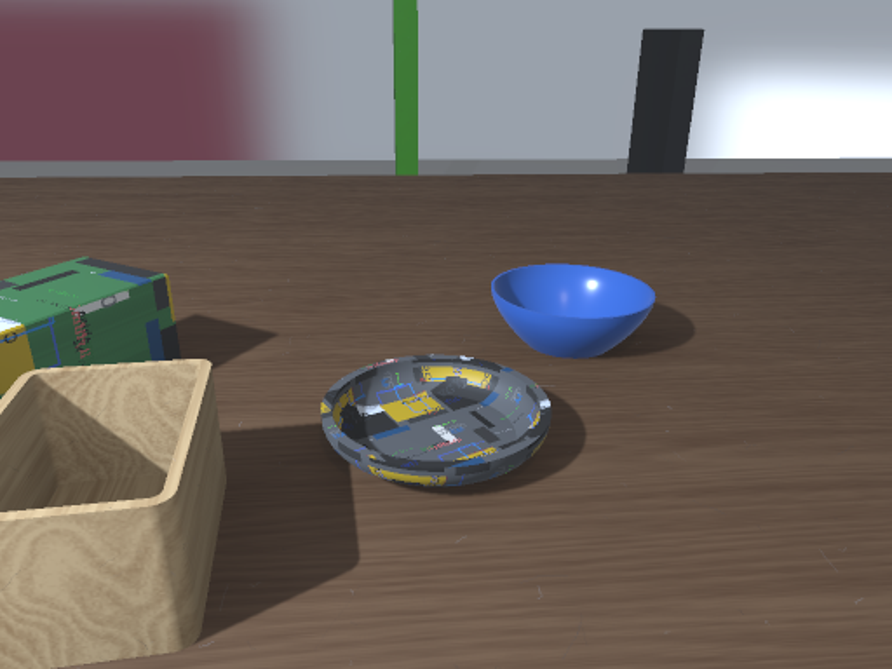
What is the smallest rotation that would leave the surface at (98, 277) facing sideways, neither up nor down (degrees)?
Approx. 90°.

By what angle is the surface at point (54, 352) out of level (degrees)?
Approx. 90°.

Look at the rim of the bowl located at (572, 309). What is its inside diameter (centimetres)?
Approx. 8.6 cm.

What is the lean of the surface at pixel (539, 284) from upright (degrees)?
Approx. 29°.

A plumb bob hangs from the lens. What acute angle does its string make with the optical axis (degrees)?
Approx. 67°.

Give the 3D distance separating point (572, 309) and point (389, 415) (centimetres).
Approx. 15.8 cm.

